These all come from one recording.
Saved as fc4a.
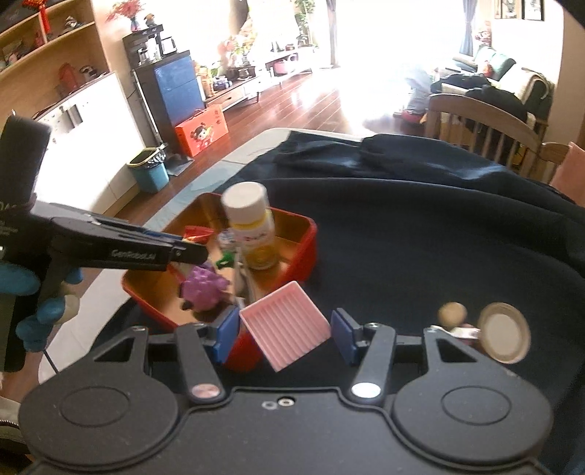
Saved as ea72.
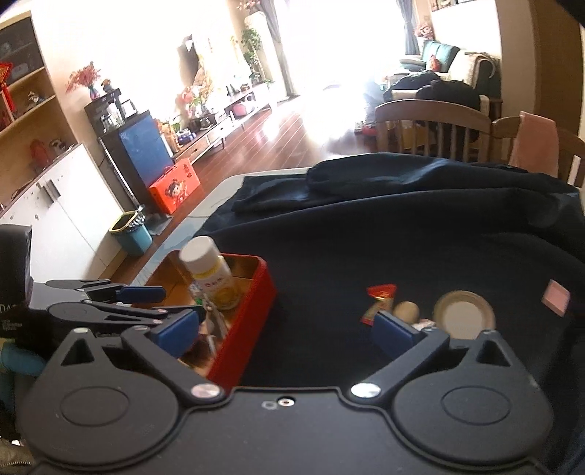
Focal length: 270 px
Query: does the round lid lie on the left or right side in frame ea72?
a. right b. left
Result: b
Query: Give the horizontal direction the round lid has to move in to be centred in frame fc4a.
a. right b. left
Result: b
